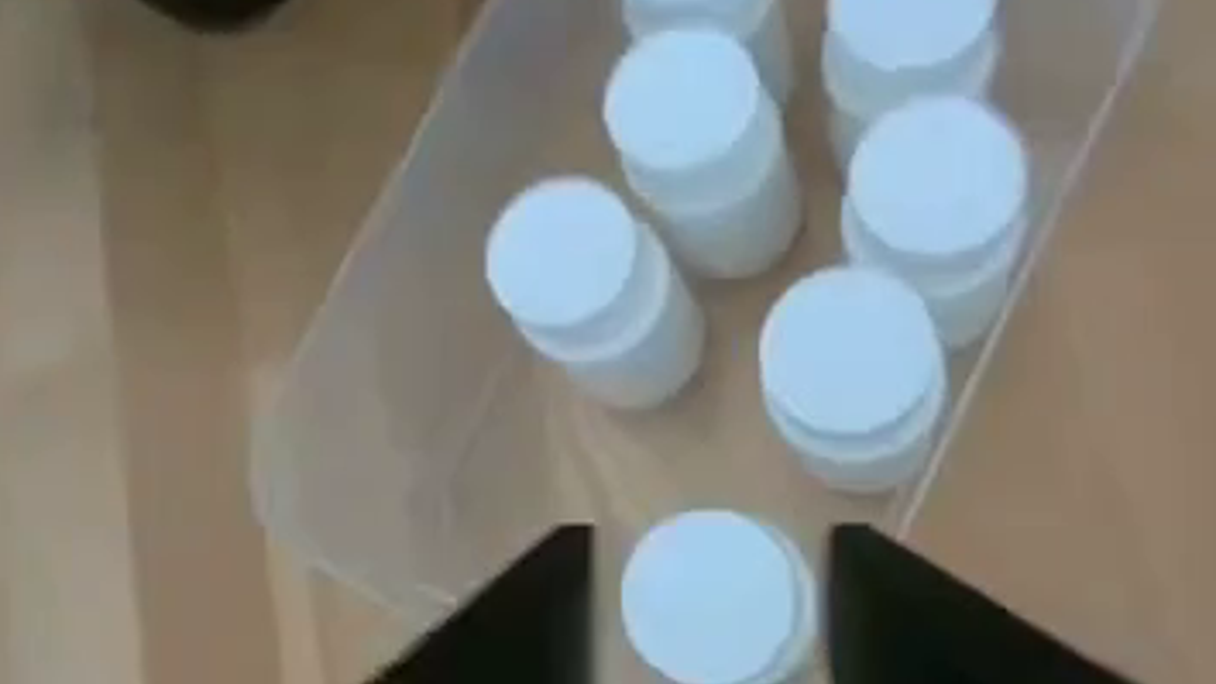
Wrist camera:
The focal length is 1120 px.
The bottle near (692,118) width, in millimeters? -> 38 millimeters
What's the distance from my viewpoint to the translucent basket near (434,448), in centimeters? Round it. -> 33 centimeters
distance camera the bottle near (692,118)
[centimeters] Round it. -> 25 centimeters
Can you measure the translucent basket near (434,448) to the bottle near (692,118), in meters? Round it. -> 0.13 meters
